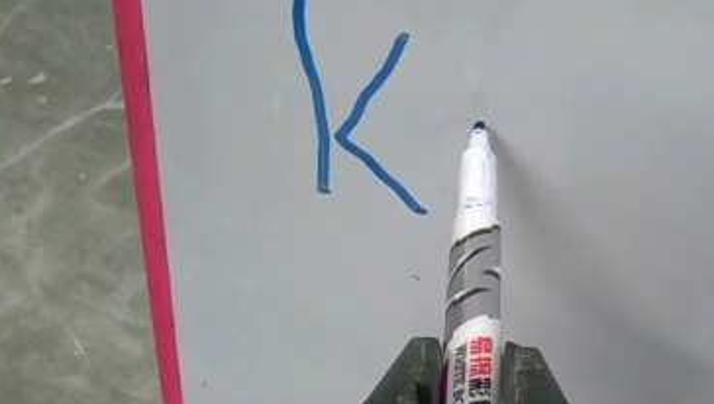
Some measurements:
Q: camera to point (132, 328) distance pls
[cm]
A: 38.3 cm
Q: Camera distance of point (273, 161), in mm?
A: 210 mm
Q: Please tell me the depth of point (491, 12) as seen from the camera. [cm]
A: 18.2 cm
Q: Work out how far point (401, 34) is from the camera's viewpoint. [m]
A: 0.187 m
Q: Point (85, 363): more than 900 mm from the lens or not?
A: No
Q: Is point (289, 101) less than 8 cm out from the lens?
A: No
